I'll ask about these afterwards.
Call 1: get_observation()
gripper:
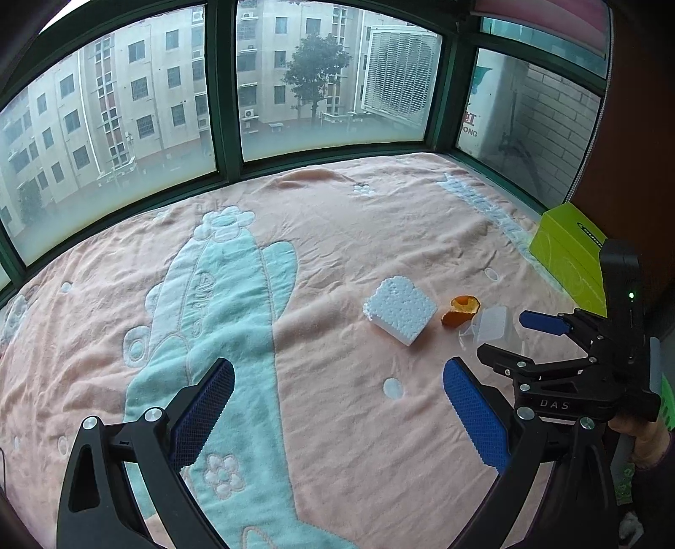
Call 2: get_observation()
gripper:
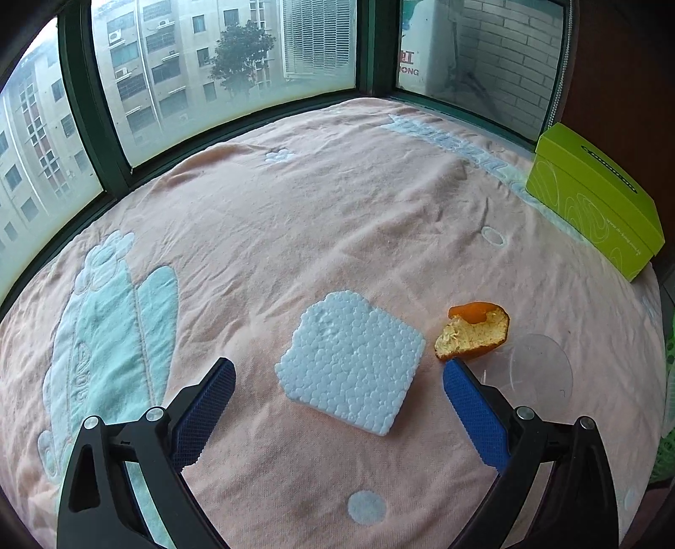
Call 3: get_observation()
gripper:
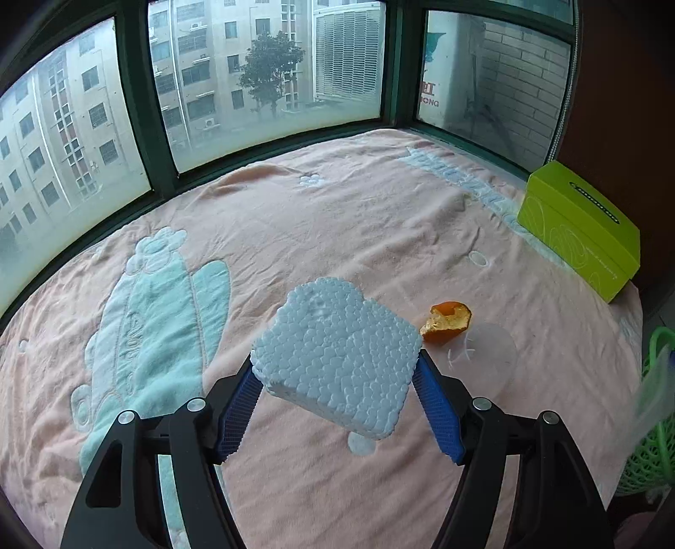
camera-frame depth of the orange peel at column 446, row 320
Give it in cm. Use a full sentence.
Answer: The estimated depth of the orange peel at column 446, row 320 from the camera is 17.9 cm.
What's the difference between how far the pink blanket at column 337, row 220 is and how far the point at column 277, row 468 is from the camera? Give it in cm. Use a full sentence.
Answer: How much farther the pink blanket at column 337, row 220 is than the point at column 277, row 468 from the camera: 17.1 cm.
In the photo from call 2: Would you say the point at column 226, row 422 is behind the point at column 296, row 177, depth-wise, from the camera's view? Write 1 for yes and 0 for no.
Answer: 0
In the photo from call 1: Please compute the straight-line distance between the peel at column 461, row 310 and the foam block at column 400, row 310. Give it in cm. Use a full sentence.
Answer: Between the peel at column 461, row 310 and the foam block at column 400, row 310, the distance is 6.4 cm.
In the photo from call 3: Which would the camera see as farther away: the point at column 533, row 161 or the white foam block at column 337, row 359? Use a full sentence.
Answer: Of the point at column 533, row 161 and the white foam block at column 337, row 359, the one sitting further away is the point at column 533, row 161.
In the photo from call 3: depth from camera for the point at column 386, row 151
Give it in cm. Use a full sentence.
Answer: Judging by eye, the point at column 386, row 151 is 47.1 cm from the camera.
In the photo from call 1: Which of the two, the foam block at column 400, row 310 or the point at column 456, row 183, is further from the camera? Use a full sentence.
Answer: Comparing the foam block at column 400, row 310 with the point at column 456, row 183, the object at greater depth is the point at column 456, row 183.
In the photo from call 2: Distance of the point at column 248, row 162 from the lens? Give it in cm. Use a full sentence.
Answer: The point at column 248, row 162 appears at a camera distance of 29.4 cm.
